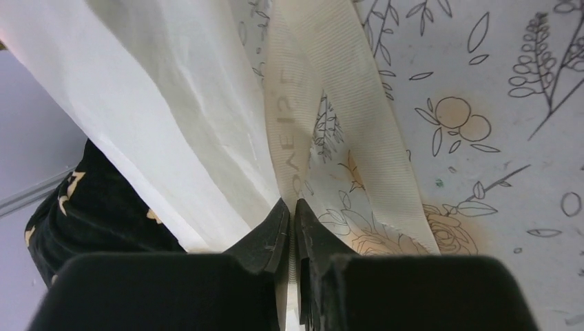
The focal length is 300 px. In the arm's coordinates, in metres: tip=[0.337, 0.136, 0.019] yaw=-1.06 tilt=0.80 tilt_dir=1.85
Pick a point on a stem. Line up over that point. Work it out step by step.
Stem: pixel (469, 199)
Where the gripper would land: (314, 189)
Gap right in the image ≈ 0.065 m
Gap up in the image ≈ 0.040 m, after correcting for the viewing angle (in raw pixels, the point is below the landing spot)
Image right, in the arm's axes = (cos(yaw), sin(yaw)) = (cos(-1.06), sin(-1.06)) = (0.489, -0.872)
Image up, in the arm's axes = (-sin(yaw), cos(yaw)) = (0.872, 0.489)
Move = gap right * image right + gap up * image up = 0.065 * (0.489, -0.872) + 0.040 * (0.872, 0.489) = (0.067, -0.037) m
New position = tip + move = (0.337, 0.136) + (0.067, -0.037) = (0.404, 0.099) m
Length of the move = sqrt(0.067^2 + (-0.037)^2) = 0.077 m
Lined up before moving (within 0.02 m)? 0.077 >= 0.02, so no
